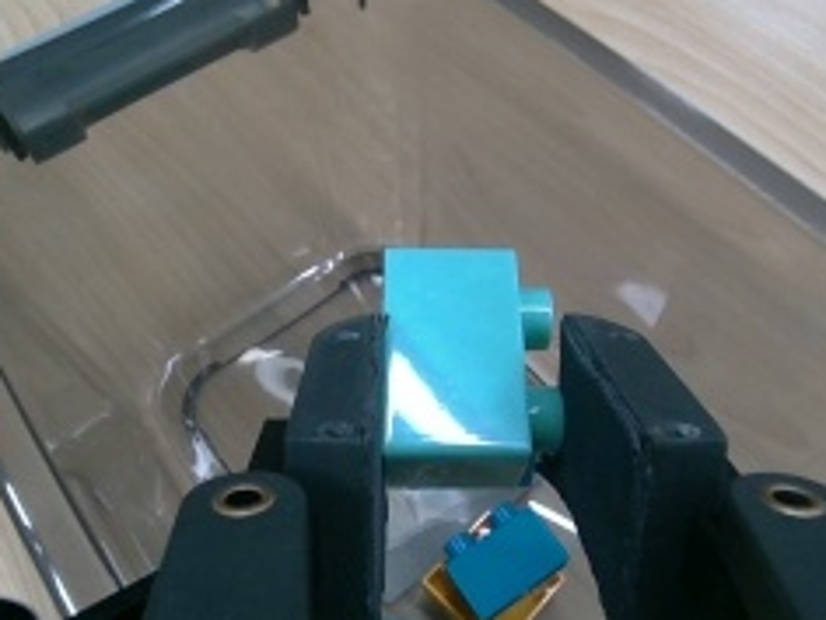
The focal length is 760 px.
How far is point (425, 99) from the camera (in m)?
0.253
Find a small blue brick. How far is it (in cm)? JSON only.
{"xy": [498, 565], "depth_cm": 21.9}
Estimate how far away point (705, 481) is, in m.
0.071
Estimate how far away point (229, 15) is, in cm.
22.3
